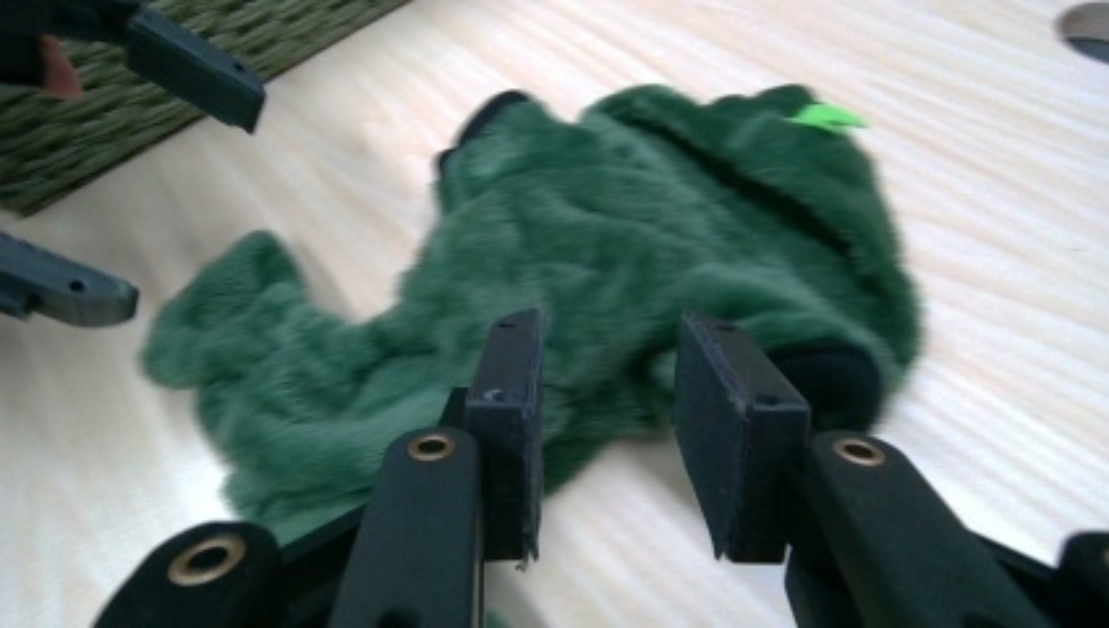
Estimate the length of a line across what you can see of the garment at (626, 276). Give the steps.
Physical span ≈ 24.8 cm
Edge pixels: (148, 376), (891, 222)
Apparent span = √((891 − 148)² + (376 − 222)²) = 759 px
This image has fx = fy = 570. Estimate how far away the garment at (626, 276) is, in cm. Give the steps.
Depth = focal length × physical span ÷ apparent span = 570 × 24.8 ÷ 759 = 18.6 cm
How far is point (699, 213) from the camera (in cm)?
18.3
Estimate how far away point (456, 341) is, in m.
0.171
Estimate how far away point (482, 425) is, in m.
0.071
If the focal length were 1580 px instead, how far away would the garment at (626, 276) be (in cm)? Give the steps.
Depth = focal length × physical span ÷ apparent span = 1580 × 24.8 ÷ 759 = 51.6 cm
